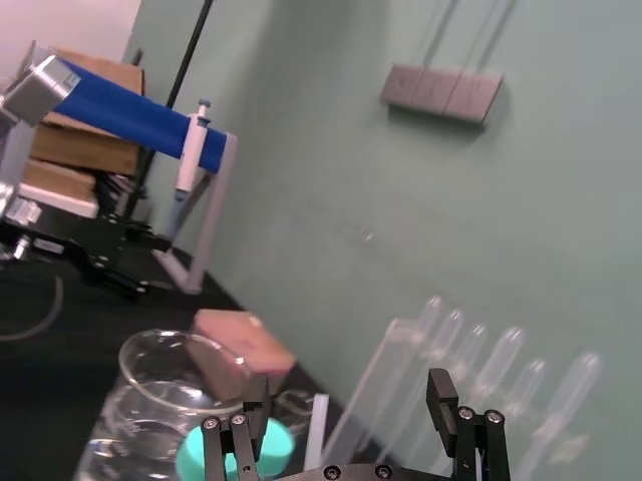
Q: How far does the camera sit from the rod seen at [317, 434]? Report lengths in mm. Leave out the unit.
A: 180
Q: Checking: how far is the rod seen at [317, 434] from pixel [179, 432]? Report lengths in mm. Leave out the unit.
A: 94
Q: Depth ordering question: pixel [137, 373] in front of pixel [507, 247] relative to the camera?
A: Yep.
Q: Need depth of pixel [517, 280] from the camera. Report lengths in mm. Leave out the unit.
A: 668
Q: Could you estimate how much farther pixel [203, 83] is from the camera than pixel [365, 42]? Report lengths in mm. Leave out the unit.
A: 524
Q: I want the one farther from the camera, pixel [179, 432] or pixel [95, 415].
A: pixel [95, 415]
